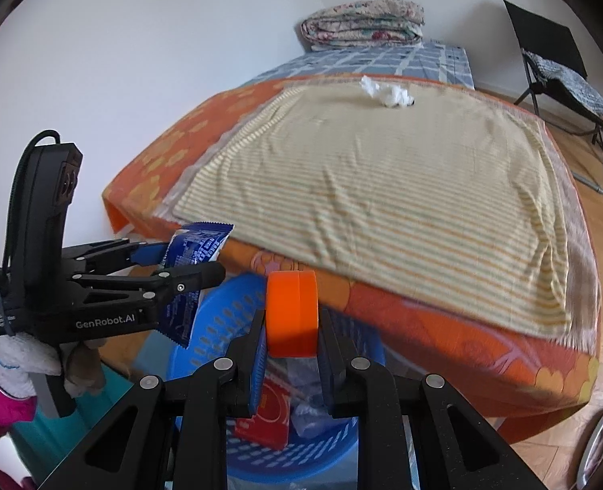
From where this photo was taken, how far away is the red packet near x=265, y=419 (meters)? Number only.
0.277

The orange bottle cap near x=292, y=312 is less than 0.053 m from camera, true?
No.

